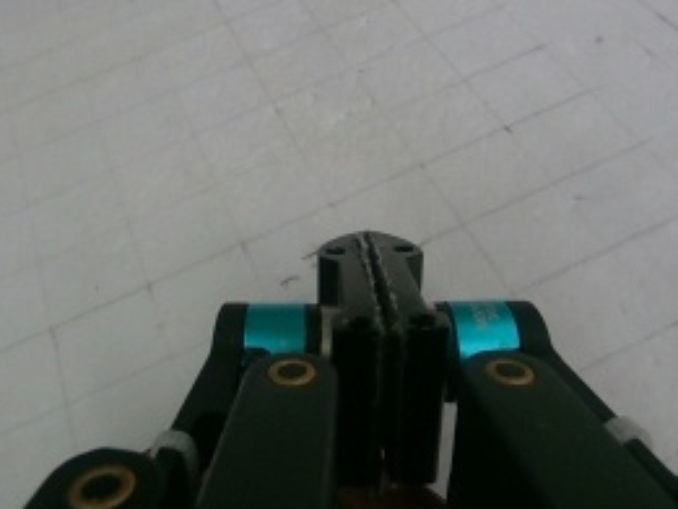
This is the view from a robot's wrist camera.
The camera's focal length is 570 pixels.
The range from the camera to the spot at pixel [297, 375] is 6.6cm.
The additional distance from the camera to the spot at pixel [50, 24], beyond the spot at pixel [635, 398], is 7.6cm.
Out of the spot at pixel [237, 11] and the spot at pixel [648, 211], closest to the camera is the spot at pixel [648, 211].
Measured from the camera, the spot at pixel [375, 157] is 14.1cm away.
